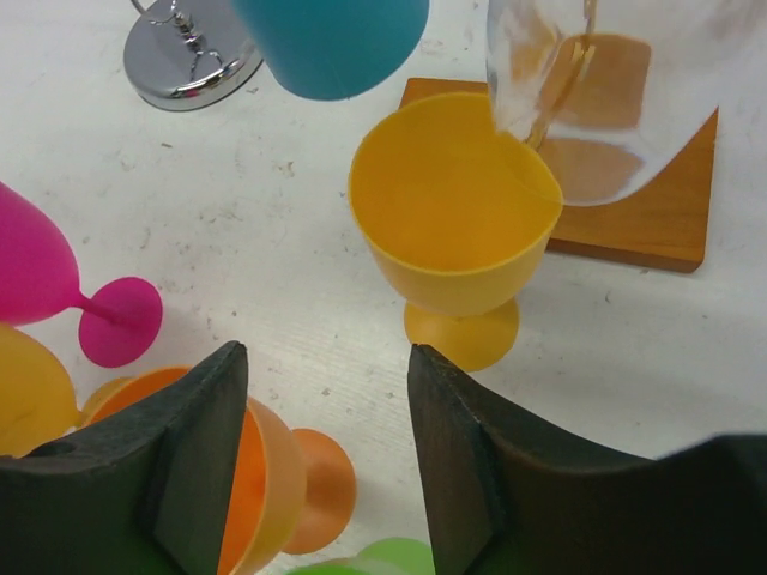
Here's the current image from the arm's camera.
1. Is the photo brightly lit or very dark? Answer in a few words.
Fairly brightly lit.
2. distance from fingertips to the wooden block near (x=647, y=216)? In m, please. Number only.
0.273
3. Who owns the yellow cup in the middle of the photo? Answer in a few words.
Can't tell from the photo.
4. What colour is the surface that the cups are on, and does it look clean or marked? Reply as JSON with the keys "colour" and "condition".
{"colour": "white", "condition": "marked"}
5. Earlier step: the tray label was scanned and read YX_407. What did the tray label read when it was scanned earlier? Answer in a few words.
YX_407
